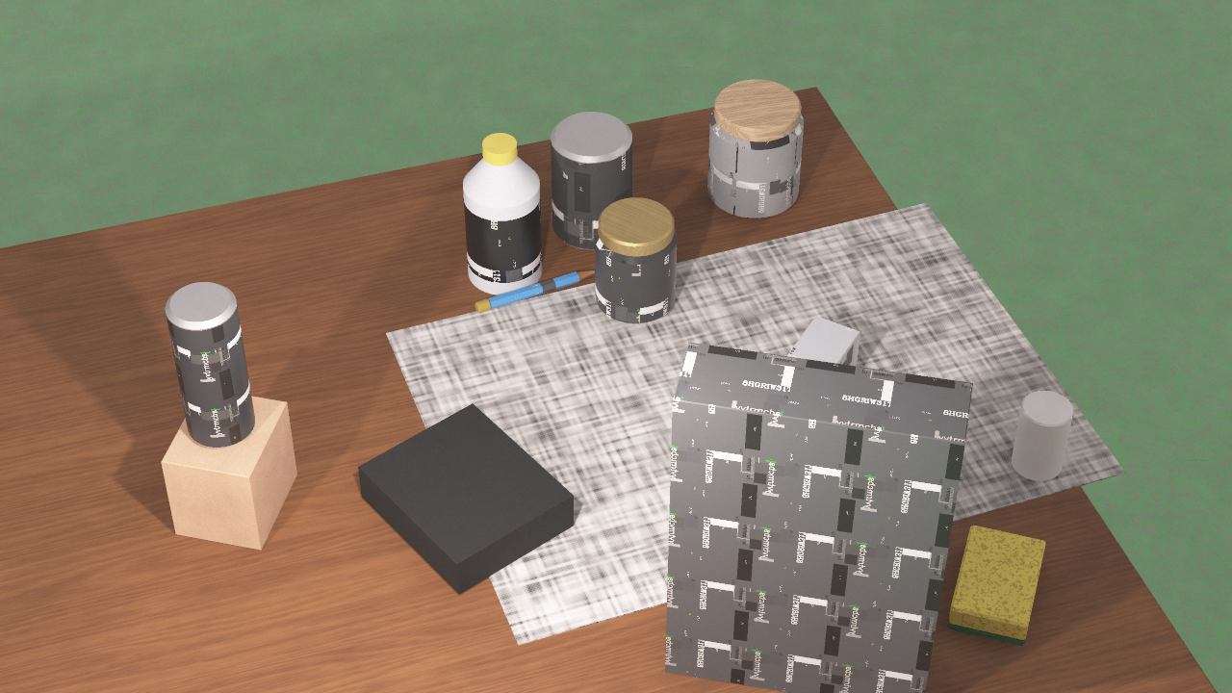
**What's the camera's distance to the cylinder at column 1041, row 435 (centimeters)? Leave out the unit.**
175

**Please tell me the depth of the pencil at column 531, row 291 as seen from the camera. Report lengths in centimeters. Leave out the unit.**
194

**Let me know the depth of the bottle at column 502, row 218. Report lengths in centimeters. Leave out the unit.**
189

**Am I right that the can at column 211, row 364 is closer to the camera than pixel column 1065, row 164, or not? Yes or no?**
yes

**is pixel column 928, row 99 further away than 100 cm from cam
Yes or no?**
yes

